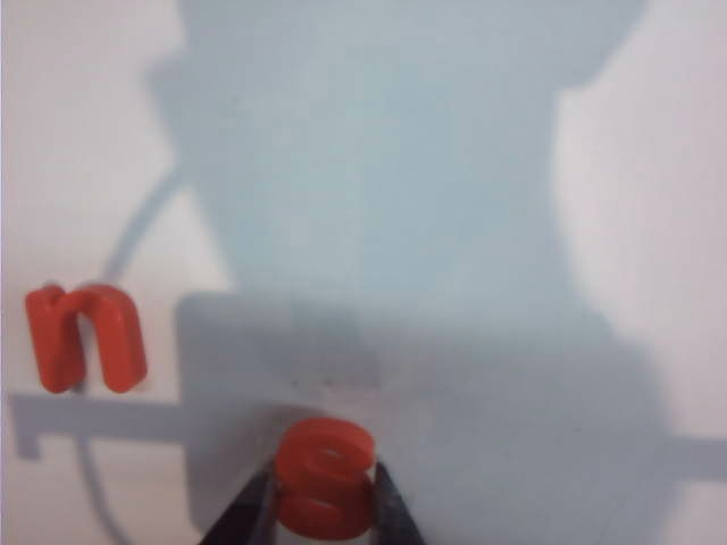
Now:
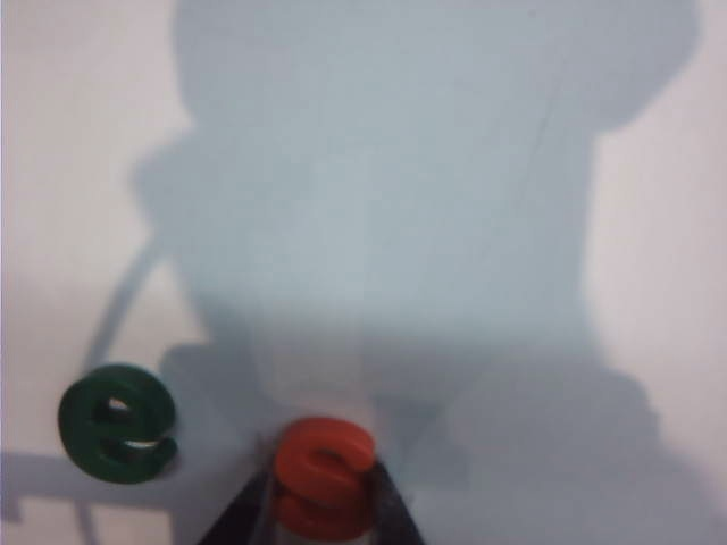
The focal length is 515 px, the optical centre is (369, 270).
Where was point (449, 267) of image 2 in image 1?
out of view
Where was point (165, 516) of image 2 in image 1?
out of view
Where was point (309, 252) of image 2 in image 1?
out of view
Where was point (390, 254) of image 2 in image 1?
out of view
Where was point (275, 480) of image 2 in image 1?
on the gripper
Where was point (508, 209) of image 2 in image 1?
out of view
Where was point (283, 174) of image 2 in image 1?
out of view
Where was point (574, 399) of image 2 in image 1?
out of view
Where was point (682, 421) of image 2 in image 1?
out of view
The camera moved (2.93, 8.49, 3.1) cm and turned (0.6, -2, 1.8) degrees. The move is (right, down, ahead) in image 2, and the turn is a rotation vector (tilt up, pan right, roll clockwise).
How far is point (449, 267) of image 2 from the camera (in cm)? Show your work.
Match in image 1: out of view, so can't triangulate
Estimated depth ≈ 9.2 cm
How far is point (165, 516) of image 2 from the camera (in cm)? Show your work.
Match in image 1: out of view, so can't triangulate
Estimated depth ≈ 11.2 cm
